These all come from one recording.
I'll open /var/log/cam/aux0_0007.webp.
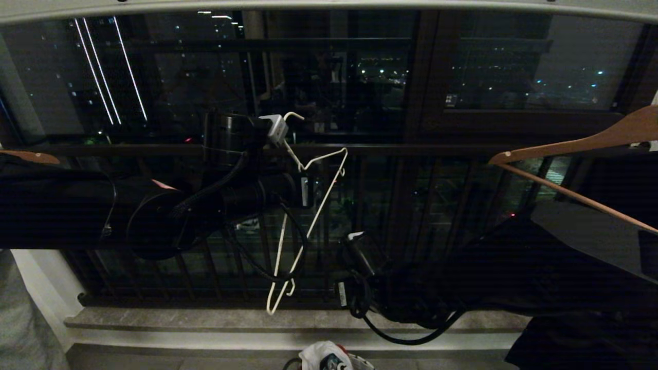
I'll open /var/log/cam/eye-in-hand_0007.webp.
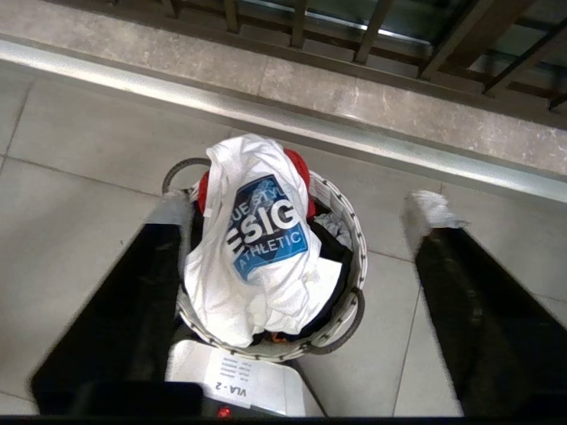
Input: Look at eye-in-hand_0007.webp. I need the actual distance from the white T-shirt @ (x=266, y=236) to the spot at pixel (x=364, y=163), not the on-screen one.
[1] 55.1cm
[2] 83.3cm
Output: [1] 55.1cm
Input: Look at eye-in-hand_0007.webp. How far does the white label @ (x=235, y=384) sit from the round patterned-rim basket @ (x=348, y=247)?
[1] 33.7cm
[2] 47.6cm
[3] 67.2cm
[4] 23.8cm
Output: [1] 33.7cm
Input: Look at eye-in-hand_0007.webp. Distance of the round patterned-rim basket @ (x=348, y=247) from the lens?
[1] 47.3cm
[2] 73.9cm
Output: [2] 73.9cm
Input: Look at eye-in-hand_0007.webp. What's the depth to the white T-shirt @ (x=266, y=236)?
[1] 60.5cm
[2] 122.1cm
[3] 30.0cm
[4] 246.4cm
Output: [1] 60.5cm
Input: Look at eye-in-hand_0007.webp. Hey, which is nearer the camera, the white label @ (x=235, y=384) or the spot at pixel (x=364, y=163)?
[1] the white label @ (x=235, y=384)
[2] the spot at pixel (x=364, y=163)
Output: [1] the white label @ (x=235, y=384)
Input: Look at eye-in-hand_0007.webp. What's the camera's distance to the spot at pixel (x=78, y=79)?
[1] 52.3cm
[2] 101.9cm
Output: [2] 101.9cm
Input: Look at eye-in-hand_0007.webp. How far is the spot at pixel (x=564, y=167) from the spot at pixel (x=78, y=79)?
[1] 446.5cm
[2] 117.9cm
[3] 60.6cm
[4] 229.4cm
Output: [2] 117.9cm
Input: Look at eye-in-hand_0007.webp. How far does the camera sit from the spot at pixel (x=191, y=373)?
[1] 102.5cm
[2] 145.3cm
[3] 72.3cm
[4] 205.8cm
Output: [3] 72.3cm
